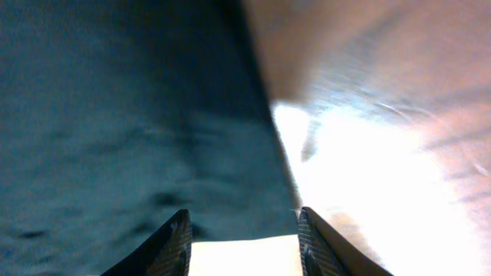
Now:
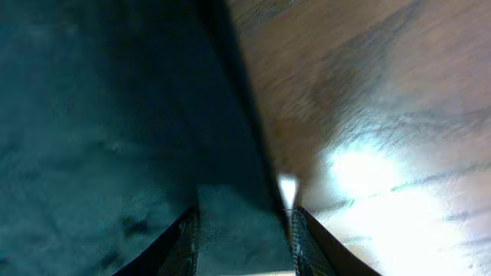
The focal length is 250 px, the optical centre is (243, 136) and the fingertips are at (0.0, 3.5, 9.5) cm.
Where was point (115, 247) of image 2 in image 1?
[145, 218]
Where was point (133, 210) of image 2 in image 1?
[162, 186]
